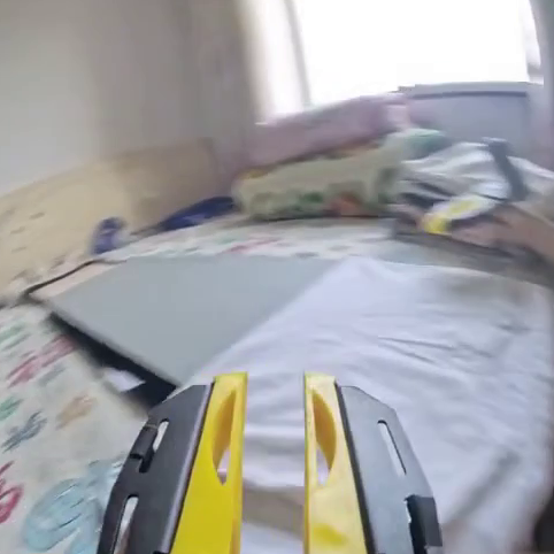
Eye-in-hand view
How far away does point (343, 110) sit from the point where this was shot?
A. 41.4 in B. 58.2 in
B
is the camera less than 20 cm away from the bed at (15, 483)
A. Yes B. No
B
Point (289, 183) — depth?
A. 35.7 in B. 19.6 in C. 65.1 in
C
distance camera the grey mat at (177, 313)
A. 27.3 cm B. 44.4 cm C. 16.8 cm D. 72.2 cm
D
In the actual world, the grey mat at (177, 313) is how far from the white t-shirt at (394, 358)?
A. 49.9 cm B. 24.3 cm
A
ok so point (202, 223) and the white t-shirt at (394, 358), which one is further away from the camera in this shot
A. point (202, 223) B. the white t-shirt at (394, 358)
A
